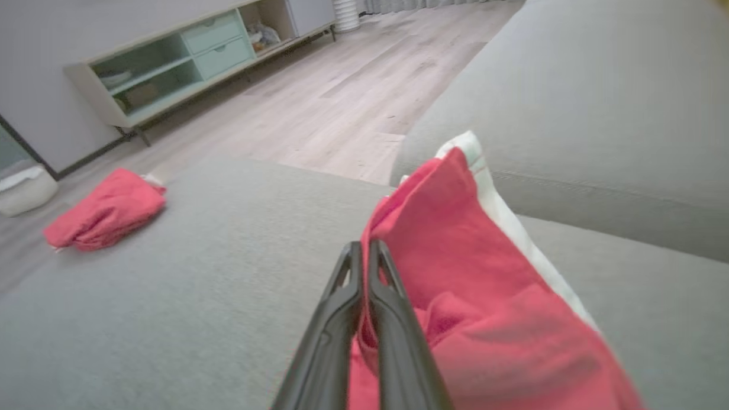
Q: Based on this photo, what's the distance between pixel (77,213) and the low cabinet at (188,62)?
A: Around 1939 mm.
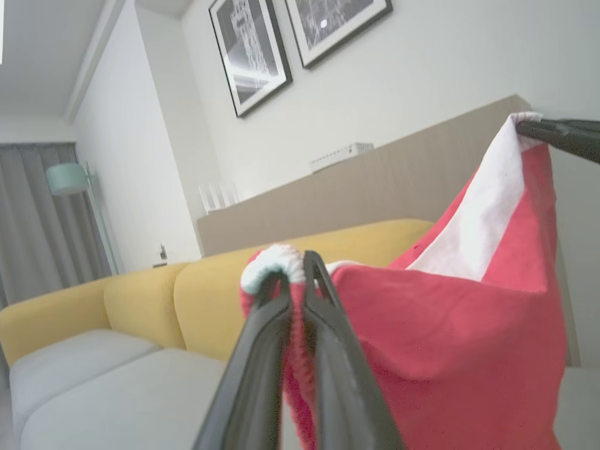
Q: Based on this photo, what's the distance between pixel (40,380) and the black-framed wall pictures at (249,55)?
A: Around 1748 mm.
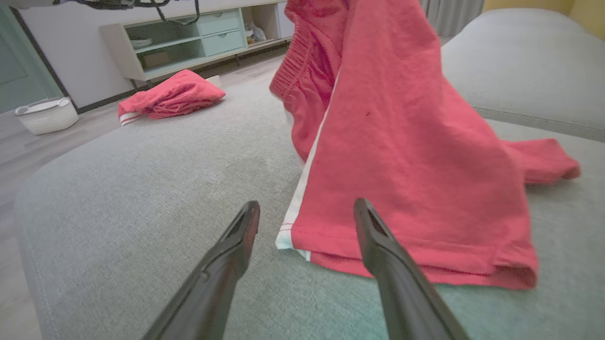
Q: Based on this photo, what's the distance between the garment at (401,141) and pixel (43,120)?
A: Around 2092 mm.
